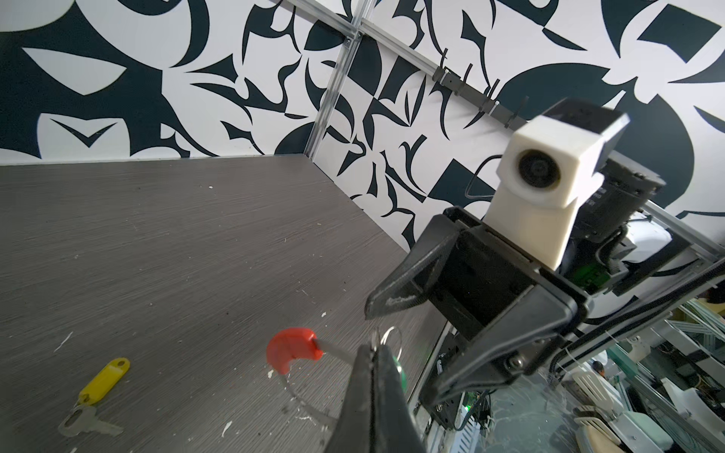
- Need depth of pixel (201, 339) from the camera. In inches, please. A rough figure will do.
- approx. 14 inches
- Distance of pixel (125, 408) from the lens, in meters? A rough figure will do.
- approx. 0.29 meters
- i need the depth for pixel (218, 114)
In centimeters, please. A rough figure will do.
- approx. 65 centimeters
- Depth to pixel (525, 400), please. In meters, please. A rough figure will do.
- approx. 0.58 meters
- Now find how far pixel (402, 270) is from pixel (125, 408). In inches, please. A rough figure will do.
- approx. 15 inches
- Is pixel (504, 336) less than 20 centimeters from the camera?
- yes
